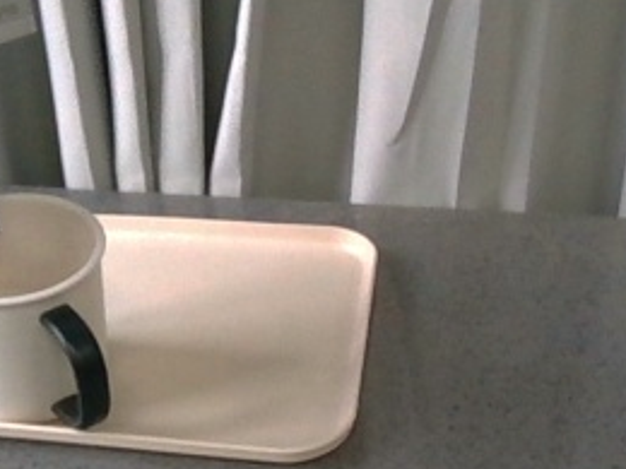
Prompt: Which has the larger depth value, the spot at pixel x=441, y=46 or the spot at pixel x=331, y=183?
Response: spot at pixel x=331, y=183

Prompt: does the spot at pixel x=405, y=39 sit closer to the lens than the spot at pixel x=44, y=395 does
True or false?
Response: false

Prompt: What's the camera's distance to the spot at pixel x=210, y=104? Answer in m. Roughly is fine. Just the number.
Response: 0.70

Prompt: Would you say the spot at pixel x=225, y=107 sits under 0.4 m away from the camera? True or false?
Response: false

